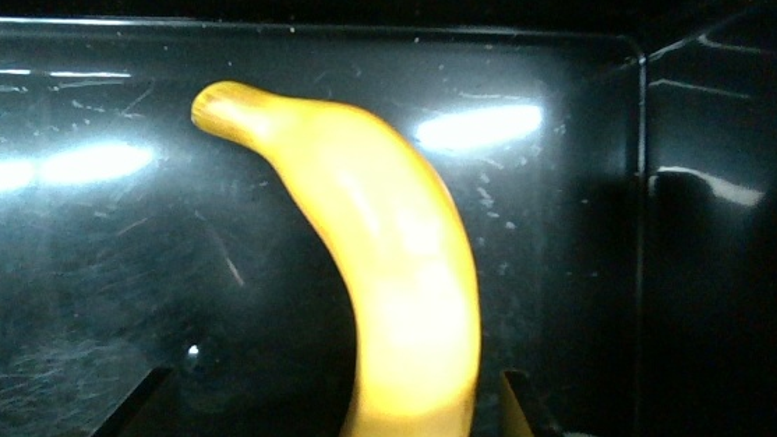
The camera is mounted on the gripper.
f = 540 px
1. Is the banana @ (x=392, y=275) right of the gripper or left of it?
Right
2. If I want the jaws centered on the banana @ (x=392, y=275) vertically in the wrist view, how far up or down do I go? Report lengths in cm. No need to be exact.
Up: 4 centimeters
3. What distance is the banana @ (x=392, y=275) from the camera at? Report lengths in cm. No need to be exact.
14 centimeters
